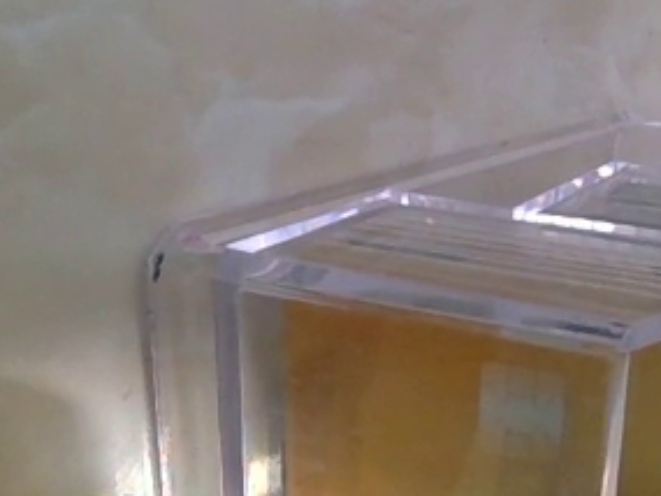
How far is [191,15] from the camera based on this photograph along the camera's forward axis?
9.4 cm

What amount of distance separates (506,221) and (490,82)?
0.089 ft

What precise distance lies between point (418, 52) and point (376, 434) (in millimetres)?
50

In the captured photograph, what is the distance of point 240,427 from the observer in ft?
0.354

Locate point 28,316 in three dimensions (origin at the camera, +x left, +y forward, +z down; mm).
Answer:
(29, 89, 7)

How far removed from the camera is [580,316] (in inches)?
3.29

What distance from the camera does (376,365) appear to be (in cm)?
9.7

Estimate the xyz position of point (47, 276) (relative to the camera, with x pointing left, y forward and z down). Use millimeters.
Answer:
(28, 90, 3)

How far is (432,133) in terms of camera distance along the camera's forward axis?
12.4 cm

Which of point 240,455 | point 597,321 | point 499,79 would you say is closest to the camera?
point 597,321

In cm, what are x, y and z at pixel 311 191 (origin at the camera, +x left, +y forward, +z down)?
(0.2, 11.1, -0.7)

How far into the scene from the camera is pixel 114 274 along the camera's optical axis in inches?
3.74

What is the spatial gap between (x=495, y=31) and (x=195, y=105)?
5.1 centimetres

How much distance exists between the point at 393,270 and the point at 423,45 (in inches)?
1.42

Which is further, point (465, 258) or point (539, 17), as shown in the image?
point (539, 17)

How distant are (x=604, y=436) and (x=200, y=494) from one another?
4.9cm

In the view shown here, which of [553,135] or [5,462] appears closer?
[5,462]

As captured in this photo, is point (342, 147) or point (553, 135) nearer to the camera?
point (342, 147)

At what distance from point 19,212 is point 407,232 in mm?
43

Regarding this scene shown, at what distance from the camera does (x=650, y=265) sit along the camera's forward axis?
93 mm

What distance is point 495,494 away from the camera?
0.307 ft

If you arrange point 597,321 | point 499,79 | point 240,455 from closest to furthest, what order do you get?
1. point 597,321
2. point 240,455
3. point 499,79

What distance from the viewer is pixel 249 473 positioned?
0.110 meters
